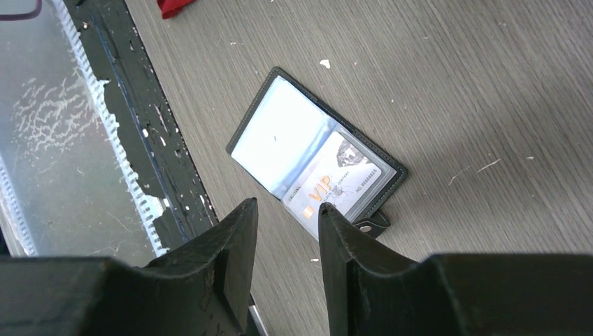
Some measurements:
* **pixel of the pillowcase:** not in frame
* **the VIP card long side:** 8.5 centimeters
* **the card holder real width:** 9.9 centimeters
